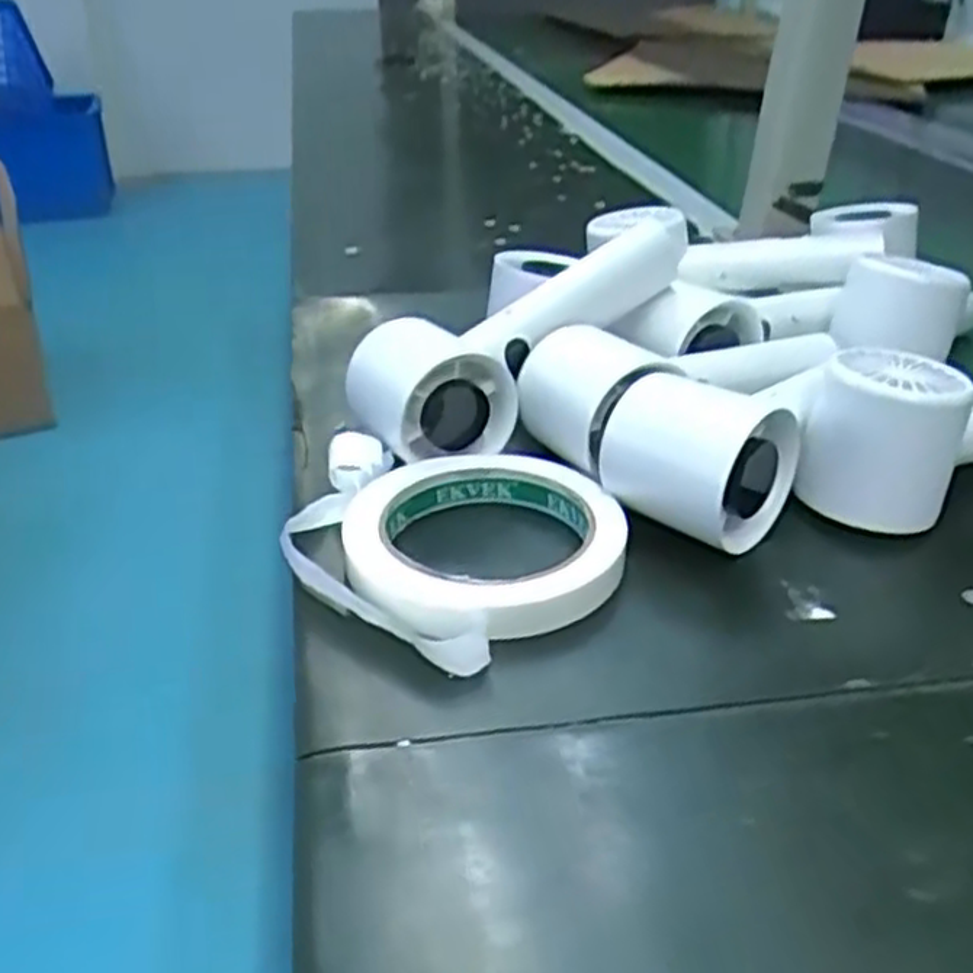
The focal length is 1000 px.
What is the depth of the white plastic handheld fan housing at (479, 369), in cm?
45.6
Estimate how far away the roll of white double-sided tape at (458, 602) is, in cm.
38.7
